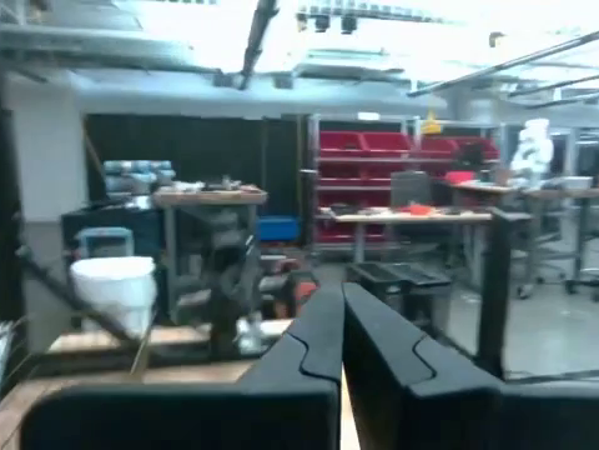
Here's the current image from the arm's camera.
(1) Tell which is farther away: the point at (394, 205) or the point at (117, 220).
Solution: The point at (394, 205).
(2) If I drew a straight line from the point at (117, 220) to the point at (394, 205), how long would it be in meters? No need to be exact.
Solution: The distance is about 2.4 m.
(3) how far away is the point at (293, 40) from the camera in this shot
[meters] No need to be exact.
Solution: Estimated at 4.3 m.
(4) i need the depth for the point at (434, 178)
[meters] No need to be exact.
Solution: The point at (434, 178) sits about 4.2 m away.
